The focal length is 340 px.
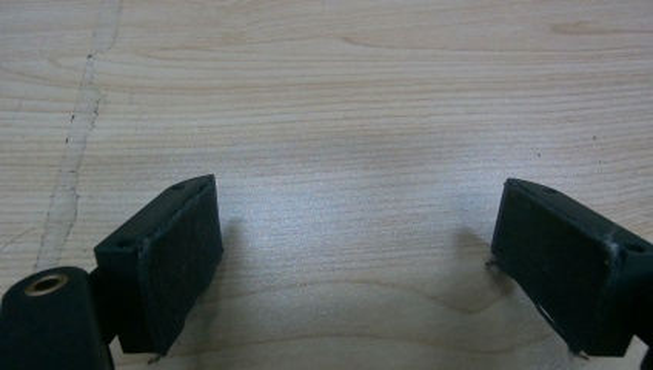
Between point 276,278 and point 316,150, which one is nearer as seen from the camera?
point 276,278

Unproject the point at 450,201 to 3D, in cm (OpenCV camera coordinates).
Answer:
(5.3, 0.7, 14.2)

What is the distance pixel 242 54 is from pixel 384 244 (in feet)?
0.38

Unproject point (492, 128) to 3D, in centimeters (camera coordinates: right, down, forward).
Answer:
(7.7, -2.6, 15.6)

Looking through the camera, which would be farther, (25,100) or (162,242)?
(25,100)

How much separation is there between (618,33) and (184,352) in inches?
10.24

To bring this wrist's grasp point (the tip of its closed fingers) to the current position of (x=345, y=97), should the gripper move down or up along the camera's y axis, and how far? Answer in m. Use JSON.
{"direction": "up", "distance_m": 0.049}

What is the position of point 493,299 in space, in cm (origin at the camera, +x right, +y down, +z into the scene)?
(6.4, 4.4, 12.7)

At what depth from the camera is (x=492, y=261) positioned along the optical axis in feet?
0.44

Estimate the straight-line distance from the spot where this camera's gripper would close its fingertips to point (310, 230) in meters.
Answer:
0.03

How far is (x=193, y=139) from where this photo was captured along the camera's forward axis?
14.9 cm

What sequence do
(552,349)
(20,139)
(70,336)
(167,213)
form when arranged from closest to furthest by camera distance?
1. (70,336)
2. (167,213)
3. (552,349)
4. (20,139)

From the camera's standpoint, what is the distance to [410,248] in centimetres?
13.4

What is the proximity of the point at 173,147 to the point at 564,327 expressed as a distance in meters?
0.15

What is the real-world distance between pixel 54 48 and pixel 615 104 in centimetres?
28.0

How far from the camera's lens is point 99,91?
15.7cm

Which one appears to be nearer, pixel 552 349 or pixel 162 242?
pixel 162 242

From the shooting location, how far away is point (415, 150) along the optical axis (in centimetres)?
15.0

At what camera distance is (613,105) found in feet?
0.53

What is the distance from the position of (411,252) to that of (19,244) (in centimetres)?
15.4

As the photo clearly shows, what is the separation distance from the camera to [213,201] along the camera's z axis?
96mm

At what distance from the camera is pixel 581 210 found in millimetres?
77

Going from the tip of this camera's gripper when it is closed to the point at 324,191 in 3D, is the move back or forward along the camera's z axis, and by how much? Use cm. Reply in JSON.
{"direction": "forward", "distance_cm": 2.9}

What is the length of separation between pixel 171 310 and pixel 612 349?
94 mm

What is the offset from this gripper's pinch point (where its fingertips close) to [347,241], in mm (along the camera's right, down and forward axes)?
(-1, 15, 21)

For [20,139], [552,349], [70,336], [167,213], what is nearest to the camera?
[70,336]

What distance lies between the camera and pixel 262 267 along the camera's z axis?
130mm
